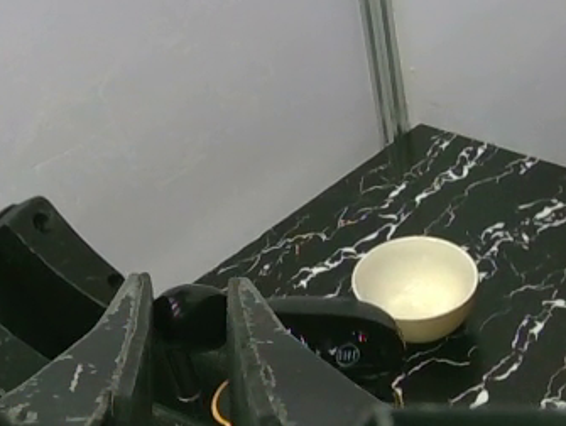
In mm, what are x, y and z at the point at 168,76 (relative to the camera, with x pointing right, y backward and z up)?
(-129, -732, 153)

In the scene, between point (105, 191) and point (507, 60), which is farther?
point (507, 60)

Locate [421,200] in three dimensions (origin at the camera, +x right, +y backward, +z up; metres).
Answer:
(0.168, -0.842, 0.016)

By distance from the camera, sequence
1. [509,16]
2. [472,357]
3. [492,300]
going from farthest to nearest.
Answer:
1. [509,16]
2. [492,300]
3. [472,357]

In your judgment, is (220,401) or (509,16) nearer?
(220,401)

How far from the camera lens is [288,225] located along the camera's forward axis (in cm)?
85.5

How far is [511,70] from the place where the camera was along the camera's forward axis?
81.5 centimetres

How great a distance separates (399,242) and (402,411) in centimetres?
66.3

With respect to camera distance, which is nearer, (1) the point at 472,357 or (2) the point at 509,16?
(1) the point at 472,357

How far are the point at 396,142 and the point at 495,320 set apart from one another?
35.6 cm

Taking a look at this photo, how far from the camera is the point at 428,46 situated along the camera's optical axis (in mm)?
886

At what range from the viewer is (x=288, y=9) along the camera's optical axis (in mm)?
807

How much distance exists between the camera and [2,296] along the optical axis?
0.200m

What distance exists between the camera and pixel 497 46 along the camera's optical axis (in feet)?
2.658

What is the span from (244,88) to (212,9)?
10.8 centimetres

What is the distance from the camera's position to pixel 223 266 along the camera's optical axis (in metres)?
0.814

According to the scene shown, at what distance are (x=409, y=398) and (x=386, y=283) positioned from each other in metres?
0.117

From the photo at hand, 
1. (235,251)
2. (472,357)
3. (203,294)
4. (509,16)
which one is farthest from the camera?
(235,251)

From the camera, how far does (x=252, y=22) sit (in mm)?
780

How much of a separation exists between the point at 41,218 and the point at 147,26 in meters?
0.526

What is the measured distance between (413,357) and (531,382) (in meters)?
0.103

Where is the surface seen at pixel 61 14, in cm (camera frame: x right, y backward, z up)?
(-21.8, -62.9, 19.6)

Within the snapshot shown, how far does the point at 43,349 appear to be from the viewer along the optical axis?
206 millimetres
